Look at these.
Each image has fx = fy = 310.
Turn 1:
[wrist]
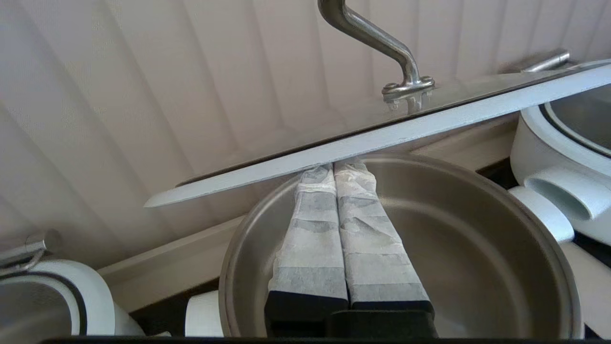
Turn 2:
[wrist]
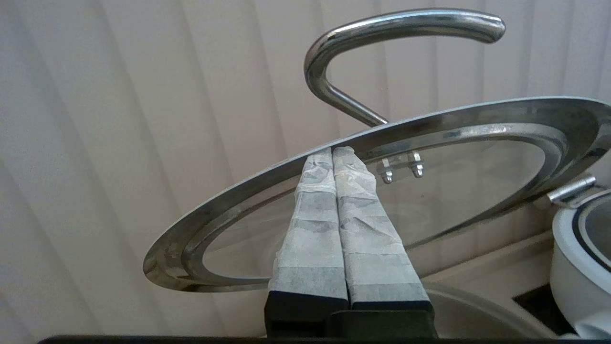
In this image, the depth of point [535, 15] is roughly 16.5 inches.
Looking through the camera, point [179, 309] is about 17.1 inches away.
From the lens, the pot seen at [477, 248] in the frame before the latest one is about 14.4 inches away.
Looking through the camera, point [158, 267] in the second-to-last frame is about 19.3 inches away.
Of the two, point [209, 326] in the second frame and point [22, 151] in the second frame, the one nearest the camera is point [22, 151] in the second frame.
